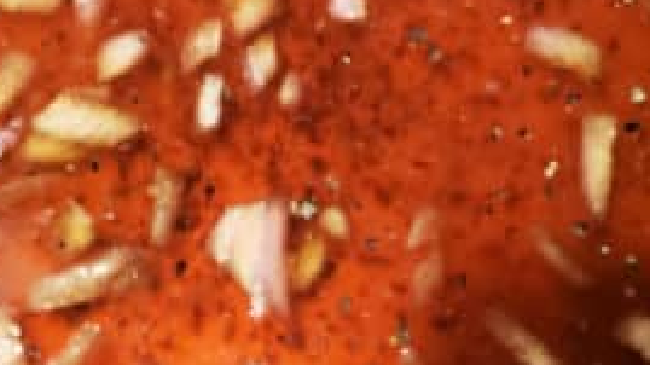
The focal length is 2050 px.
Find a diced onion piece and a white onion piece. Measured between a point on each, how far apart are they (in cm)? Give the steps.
Diced onion piece: pixel (83, 281), depth ≈ 25.3 cm
White onion piece: pixel (254, 252), depth ≈ 25.3 cm
Offset across the image ≈ 2.1 cm
Depth offset = 25.3 − 25.3 = 0.0 cm
Distance = √(offset across the image² + depth offset²) = √(2.1² + 0.0²) = 2.1 cm
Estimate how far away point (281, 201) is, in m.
0.26
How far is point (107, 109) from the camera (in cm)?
26.4
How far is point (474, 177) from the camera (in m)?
0.26
